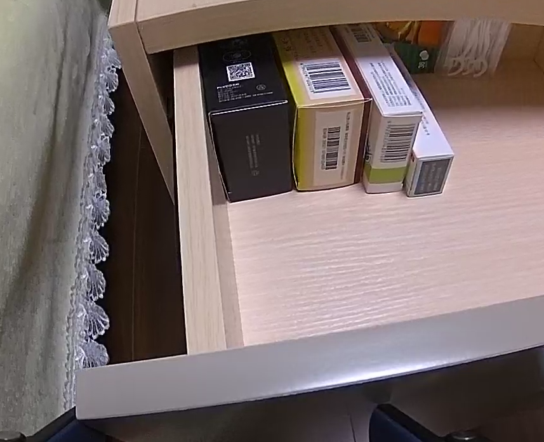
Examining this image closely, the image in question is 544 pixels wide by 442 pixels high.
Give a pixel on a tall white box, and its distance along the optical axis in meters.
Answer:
(389, 120), 0.255 meters

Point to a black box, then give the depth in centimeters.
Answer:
(245, 107), 24.4 centimeters

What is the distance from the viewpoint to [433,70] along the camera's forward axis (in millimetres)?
373

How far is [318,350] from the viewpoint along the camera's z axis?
0.112m

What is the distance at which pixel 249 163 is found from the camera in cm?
27.4

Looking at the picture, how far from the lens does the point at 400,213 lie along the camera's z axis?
0.966ft

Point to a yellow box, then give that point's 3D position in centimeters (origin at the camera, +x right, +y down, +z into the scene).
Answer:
[322, 113], at (2.7, -5.8, 25.4)

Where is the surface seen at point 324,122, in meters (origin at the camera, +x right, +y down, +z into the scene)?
(0.029, -0.055, 0.259)

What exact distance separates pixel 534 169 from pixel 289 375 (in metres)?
0.292

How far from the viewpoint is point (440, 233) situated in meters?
0.286

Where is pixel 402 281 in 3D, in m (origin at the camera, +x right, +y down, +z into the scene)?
(0.075, 0.033, 0.269)

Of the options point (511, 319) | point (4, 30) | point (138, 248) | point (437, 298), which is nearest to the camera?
point (511, 319)

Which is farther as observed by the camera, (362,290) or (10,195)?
(10,195)

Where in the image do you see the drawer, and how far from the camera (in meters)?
(365, 354), 0.111 meters

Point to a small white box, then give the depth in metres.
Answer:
[429,150], 0.275 metres

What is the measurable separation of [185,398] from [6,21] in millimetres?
516

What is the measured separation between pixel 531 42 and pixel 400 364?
15.57 inches

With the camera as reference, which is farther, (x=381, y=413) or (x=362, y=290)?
(x=362, y=290)

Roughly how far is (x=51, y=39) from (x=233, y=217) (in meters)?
0.380

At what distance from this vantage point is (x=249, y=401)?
0.354 ft

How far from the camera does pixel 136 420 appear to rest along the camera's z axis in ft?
0.362

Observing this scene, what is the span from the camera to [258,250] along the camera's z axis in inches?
11.09
